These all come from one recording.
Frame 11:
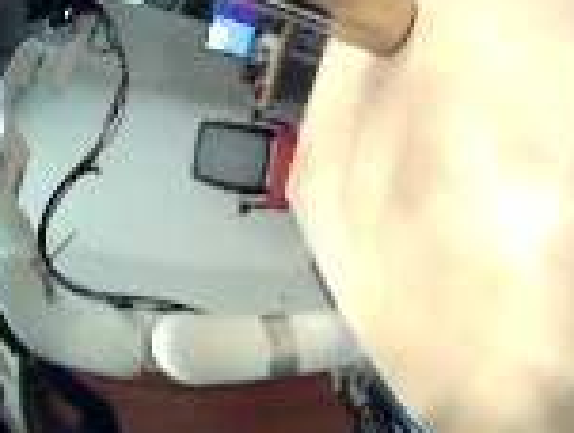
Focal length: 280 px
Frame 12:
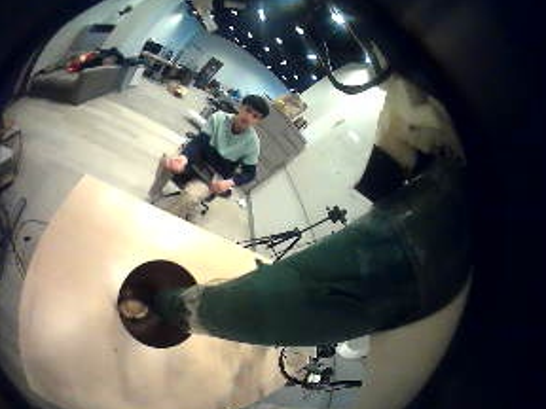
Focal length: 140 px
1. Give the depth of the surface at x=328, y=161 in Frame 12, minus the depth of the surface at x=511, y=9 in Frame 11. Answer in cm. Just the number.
178.5
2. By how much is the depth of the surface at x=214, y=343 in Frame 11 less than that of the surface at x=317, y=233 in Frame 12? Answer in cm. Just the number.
113.5
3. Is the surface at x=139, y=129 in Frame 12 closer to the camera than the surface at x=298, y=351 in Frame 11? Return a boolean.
False
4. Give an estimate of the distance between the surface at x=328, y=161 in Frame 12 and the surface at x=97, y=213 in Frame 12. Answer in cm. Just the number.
219.9
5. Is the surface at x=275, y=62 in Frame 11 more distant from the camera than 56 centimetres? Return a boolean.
True
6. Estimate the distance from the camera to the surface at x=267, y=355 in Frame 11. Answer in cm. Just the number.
42.2
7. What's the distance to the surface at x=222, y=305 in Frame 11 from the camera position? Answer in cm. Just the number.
193.9
